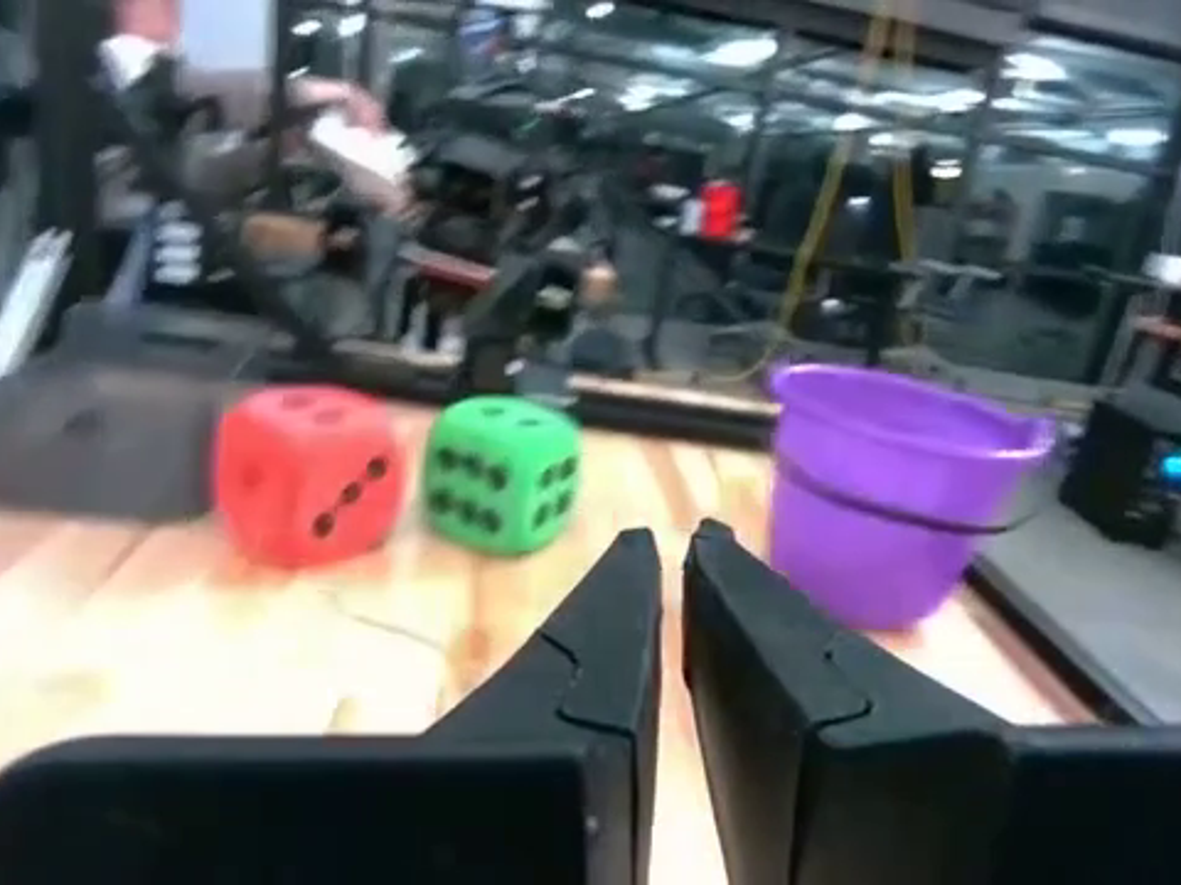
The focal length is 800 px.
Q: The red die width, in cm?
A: 10.3 cm
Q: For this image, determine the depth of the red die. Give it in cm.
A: 42.7 cm
